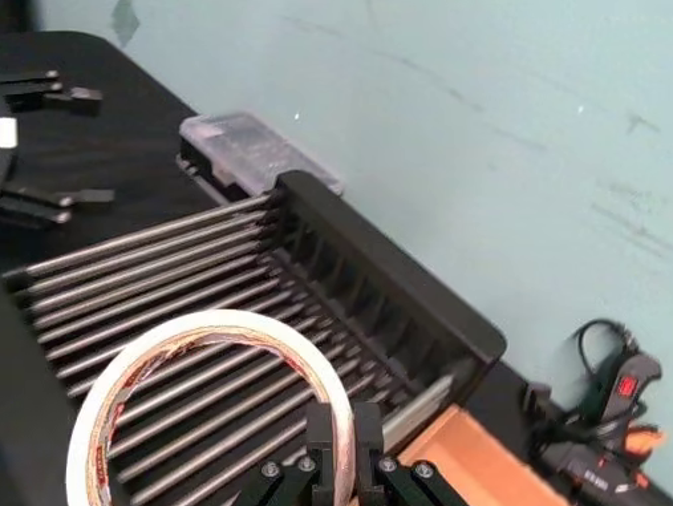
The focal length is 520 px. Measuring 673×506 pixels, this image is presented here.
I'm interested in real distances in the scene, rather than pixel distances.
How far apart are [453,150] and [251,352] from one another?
22.4cm

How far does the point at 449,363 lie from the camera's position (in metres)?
0.325

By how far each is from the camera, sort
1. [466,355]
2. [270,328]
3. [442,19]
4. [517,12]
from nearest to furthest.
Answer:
[270,328] < [466,355] < [517,12] < [442,19]

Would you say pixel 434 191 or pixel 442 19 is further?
pixel 434 191

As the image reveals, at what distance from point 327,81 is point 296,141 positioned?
0.078 m

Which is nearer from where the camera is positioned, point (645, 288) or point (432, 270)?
point (645, 288)

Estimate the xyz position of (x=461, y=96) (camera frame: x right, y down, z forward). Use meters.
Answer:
(0.096, -0.121, 0.406)

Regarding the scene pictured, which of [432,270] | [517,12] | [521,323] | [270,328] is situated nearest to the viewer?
[270,328]

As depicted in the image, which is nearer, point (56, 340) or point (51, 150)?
point (56, 340)

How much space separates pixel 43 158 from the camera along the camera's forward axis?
50.3cm

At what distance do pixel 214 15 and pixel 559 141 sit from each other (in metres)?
0.408

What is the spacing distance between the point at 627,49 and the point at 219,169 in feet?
1.131

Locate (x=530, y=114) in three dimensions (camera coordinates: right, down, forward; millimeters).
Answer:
(137, -98, 373)

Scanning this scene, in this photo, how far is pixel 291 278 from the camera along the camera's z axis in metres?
0.441

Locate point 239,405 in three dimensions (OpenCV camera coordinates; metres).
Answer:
(-0.063, 0.099, 0.336)

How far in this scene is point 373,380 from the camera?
38.4cm

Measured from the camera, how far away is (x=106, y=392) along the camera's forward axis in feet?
0.580

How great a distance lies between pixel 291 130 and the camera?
0.552m

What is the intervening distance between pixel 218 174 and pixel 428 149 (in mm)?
204

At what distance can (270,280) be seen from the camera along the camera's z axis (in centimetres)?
43.1

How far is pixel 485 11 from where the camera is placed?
373 mm

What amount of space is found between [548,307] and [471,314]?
9.5 centimetres

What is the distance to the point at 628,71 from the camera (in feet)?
1.061
